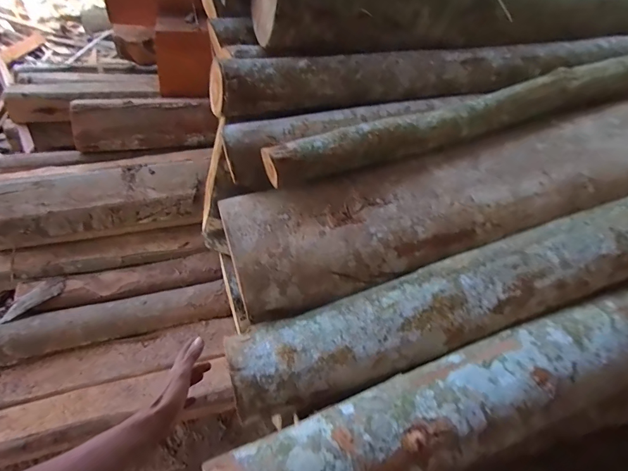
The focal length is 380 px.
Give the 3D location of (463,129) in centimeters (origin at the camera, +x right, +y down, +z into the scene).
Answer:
(28.6, -20.5, 76.7)

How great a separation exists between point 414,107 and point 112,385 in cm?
98.9

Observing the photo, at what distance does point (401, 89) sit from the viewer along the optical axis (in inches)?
32.66

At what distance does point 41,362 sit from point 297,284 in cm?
81.4

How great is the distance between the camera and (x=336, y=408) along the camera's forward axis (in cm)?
53.0

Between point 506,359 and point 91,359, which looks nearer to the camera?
point 506,359

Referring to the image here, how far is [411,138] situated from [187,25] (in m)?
1.027

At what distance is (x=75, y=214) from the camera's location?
3.461ft

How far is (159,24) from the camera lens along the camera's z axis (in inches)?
49.50

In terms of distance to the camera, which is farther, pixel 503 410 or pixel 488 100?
pixel 488 100

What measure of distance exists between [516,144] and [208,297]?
0.833 m

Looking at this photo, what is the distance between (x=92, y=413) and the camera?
88.3 centimetres

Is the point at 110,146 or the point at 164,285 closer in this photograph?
the point at 164,285

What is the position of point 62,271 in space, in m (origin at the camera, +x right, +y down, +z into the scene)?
(-0.747, 0.107, 1.050)

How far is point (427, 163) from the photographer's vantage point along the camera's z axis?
2.499 ft

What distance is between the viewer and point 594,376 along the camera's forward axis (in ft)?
1.950

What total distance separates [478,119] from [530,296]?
34.7 centimetres

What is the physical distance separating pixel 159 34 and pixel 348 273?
108.7 centimetres

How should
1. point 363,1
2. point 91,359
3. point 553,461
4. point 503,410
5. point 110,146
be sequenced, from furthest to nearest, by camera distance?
1. point 110,146
2. point 91,359
3. point 363,1
4. point 553,461
5. point 503,410

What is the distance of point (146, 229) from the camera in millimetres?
1130

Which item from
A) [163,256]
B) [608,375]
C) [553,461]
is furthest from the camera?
[163,256]

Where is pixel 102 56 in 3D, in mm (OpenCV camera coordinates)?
(-1239, -1048, 2088)

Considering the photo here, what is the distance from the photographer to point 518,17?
3.180 ft
